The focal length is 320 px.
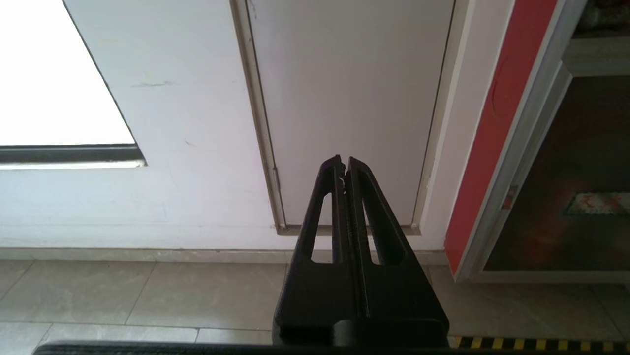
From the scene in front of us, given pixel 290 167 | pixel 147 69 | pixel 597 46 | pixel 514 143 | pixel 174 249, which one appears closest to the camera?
pixel 597 46

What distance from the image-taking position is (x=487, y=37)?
767 millimetres

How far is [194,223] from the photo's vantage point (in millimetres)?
1255

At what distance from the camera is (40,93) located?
1.016 meters

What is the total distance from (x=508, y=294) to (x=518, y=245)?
34.0cm

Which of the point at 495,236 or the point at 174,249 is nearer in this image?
the point at 495,236

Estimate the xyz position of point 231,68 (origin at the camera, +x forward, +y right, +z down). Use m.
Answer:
(0.856, -0.222, -0.299)

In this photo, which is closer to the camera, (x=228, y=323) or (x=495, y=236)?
(x=495, y=236)

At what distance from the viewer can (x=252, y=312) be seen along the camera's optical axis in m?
1.216

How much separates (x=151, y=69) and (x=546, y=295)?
1.534m

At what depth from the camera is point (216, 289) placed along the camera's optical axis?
1.293 meters

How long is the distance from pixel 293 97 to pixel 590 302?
4.232 ft

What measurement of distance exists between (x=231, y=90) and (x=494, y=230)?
85.4 cm

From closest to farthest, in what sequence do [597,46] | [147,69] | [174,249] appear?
[597,46] → [147,69] → [174,249]

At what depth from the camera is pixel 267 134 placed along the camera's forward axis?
1020mm

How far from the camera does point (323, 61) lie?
2.826 feet

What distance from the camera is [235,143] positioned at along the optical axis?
3.298 ft

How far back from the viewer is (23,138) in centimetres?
113.4

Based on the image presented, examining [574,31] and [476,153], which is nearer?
[574,31]

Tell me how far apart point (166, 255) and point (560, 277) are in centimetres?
149.3

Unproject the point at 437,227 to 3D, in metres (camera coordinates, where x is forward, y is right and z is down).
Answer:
(1.189, 0.459, 0.175)

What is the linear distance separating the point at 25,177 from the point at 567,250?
1.866 metres

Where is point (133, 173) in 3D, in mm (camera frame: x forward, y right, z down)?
(1111, -633, -24)
